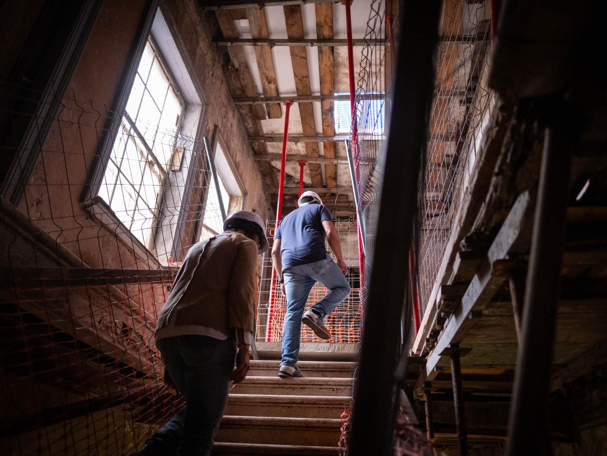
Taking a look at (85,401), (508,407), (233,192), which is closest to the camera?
(85,401)

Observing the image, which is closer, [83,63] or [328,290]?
[83,63]

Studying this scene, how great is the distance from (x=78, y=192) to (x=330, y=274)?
1933 mm

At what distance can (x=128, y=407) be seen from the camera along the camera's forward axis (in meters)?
2.85

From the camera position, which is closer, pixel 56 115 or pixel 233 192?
pixel 56 115

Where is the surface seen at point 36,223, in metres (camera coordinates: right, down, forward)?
(-1.56, -0.03, 2.68)

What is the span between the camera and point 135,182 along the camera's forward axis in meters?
4.33

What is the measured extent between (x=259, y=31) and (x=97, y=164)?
3674mm

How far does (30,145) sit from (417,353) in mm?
2748

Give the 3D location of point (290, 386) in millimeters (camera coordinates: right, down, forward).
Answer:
(-88, 1099, 3174)

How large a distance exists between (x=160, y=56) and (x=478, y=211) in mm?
4648

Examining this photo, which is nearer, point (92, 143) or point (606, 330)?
point (606, 330)

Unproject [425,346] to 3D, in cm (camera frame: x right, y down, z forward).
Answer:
(76, 73, 282)

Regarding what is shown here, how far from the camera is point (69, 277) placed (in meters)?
2.02

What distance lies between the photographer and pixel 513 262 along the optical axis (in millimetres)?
1256

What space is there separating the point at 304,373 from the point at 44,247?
211 cm

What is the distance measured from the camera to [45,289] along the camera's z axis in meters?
1.93

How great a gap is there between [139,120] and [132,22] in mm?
831

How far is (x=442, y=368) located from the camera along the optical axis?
2606mm

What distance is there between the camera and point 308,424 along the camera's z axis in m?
2.55

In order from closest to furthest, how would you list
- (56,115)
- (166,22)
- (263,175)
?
1. (56,115)
2. (166,22)
3. (263,175)

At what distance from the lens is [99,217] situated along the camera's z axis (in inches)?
133

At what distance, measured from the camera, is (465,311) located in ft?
5.75
